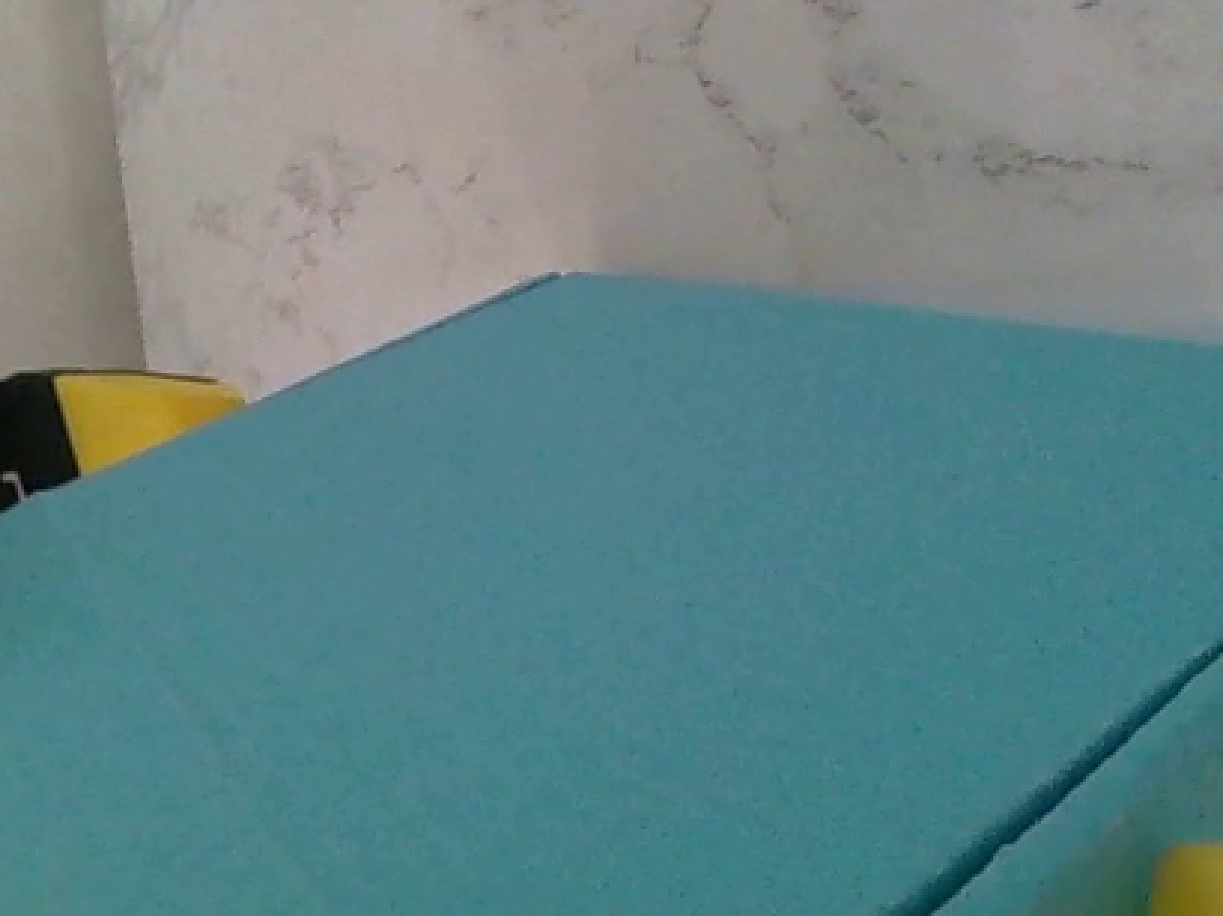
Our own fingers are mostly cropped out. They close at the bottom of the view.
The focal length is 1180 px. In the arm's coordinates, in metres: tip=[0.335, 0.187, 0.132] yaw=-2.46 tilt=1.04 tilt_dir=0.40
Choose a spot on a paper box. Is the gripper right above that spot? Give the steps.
Paper box: at (645, 711)
Where the gripper would land: (561, 898)
Gap right in the image: about -0.010 m (measured in the arm's xy plane; from this camera angle, the point appears right of the landing spot)
Gap up in the image: about 0.008 m
Image right, in the arm's axes = (cos(yaw), sin(yaw)) = (cos(-2.46), sin(-2.46)) = (-0.777, -0.630)
Image up, in the arm's axes = (-sin(yaw), cos(yaw)) = (0.630, -0.777)
Move = gap right * image right + gap up * image up = -0.010 * (-0.777, -0.630) + 0.008 * (0.630, -0.777) = (0.013, 0.000) m
Target = tip + move = (0.335, 0.187) + (0.013, 0.000) = (0.348, 0.187) m
Distance to move = sqrt(0.013^2 + 0.000^2) = 0.013 m
Lined up (within 0.02 m)? 0.013 < 0.02, so yes
